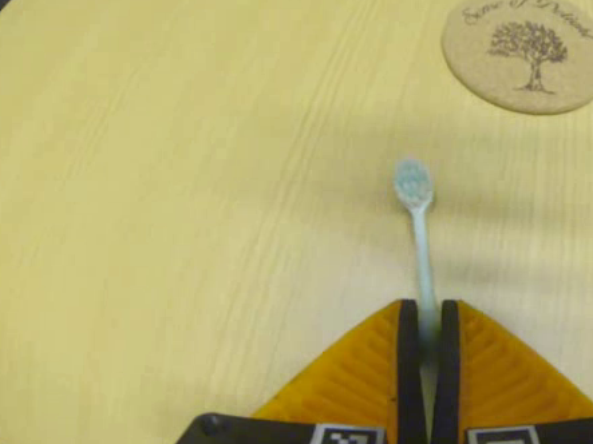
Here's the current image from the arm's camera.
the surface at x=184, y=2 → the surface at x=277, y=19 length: 3.3 in
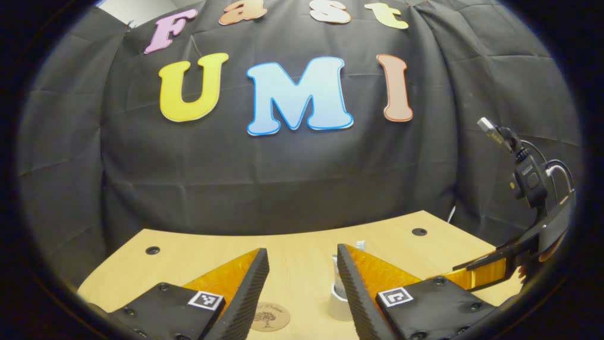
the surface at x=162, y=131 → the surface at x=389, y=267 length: 33.9 in
